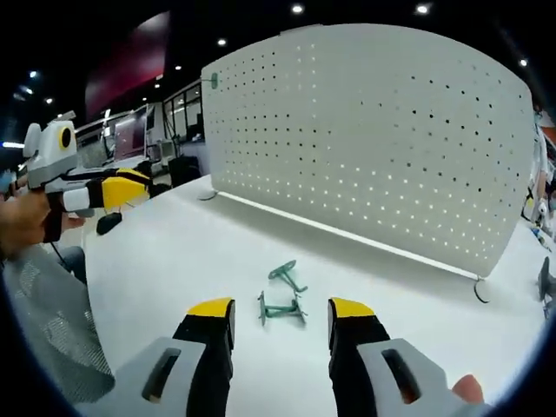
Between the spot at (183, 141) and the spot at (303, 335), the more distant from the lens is the spot at (183, 141).
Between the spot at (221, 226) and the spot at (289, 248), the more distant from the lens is the spot at (221, 226).
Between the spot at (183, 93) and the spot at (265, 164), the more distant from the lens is the spot at (183, 93).
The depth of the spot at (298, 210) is 36 cm.
